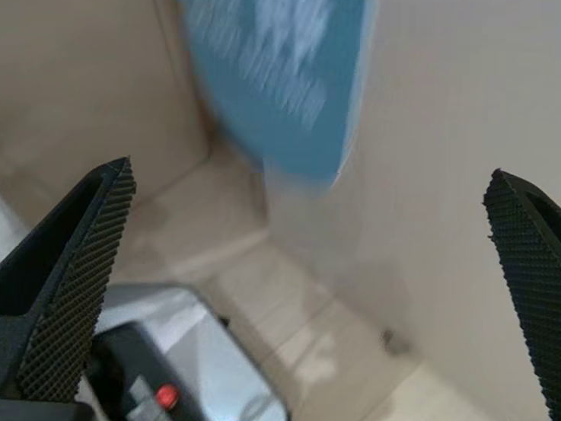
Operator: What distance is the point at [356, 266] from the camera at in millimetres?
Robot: Around 798 millimeters.
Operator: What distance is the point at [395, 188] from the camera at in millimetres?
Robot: Around 570 millimeters.
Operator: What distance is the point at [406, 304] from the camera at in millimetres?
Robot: Around 763 millimeters.
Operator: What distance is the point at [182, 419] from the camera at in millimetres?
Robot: Around 659 millimeters.
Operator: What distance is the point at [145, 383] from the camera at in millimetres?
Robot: Around 690 millimeters.
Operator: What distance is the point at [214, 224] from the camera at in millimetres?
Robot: Around 1068 millimeters.
